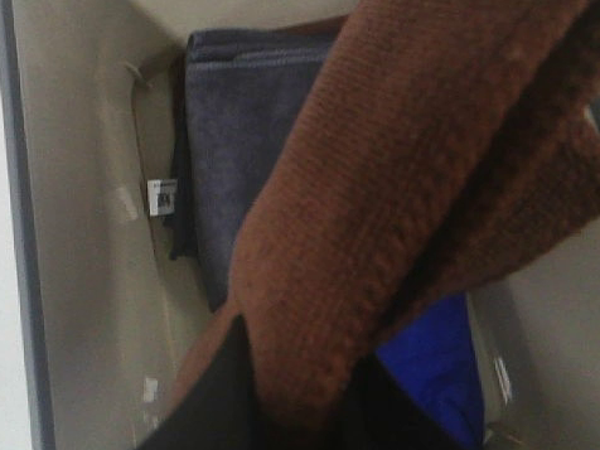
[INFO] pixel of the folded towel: <426, 143>
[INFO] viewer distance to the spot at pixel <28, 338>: 9 inches
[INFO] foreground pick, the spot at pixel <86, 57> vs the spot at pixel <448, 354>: the spot at pixel <86, 57>
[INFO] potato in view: nope
